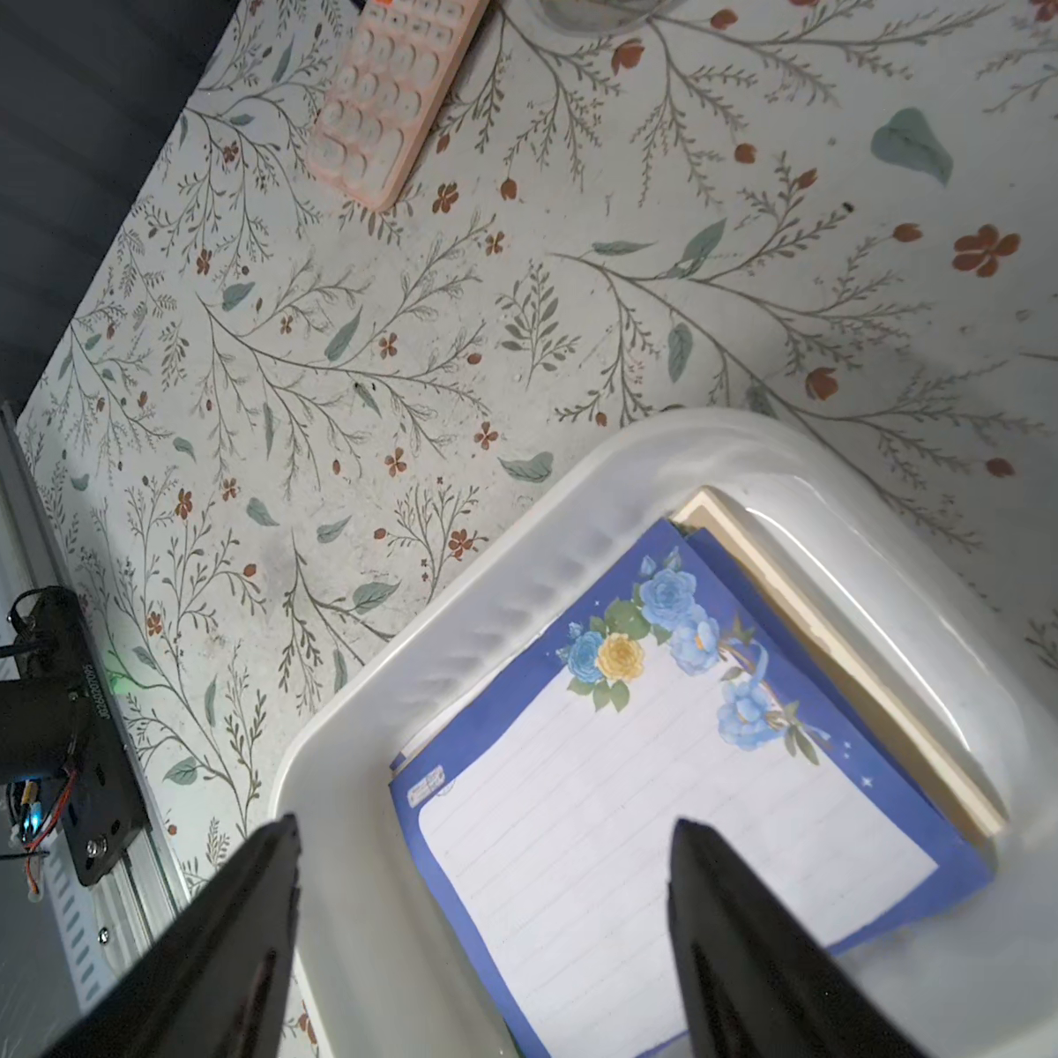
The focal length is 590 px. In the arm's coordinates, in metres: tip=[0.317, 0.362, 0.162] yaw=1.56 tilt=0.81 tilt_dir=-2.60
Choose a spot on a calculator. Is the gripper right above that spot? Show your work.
Calculator: pixel (401, 60)
Going straight down, the gripper lands at: (676, 743)
Offset right in the picture ~ -0.129 m
Offset up in the picture ~ 0.324 m
Picture right, in the arm's axes = (cos(yaw), sin(yaw)) = (cos(1.56), sin(1.56)) = (0.011, 1.000)
Picture up, in the arm's axes = (-sin(yaw), cos(yaw)) = (-1.000, 0.011)
Move = offset right * picture right + offset up * picture up = -0.129 * (0.011, 1.000) + 0.324 * (-1.000, 0.011) = (-0.325, -0.125) m
Goal = tip + move = (0.317, 0.362) + (-0.325, -0.125) = (-0.008, 0.237) m
Length of the move = sqrt((-0.325)**2 + (-0.125)**2) = 0.348 m
Lined up (within 0.02 m)? 0.348 >= 0.02, so no
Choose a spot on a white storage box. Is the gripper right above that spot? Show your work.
White storage box: pixel (1030, 1004)
Going straight down, the gripper lands at: (676, 743)
Offset right in the picture ~ 0.085 m
Offset up in the picture ~ -0.045 m
Picture right, in the arm's axes = (cos(yaw), sin(yaw)) = (cos(1.56), sin(1.56)) = (0.011, 1.000)
Picture up, in the arm's axes = (-sin(yaw), cos(yaw)) = (-1.000, 0.011)
Move = offset right * picture right + offset up * picture up = 0.085 * (0.011, 1.000) + (-0.045) * (-1.000, 0.011) = (0.046, 0.085) m
Goal = tip + move = (0.317, 0.362) + (0.046, 0.085) = (0.363, 0.447) m
Length of the move = sqrt(0.046**2 + 0.085**2) = 0.097 m
Lined up (within 0.02 m)? 0.097 >= 0.02, so no
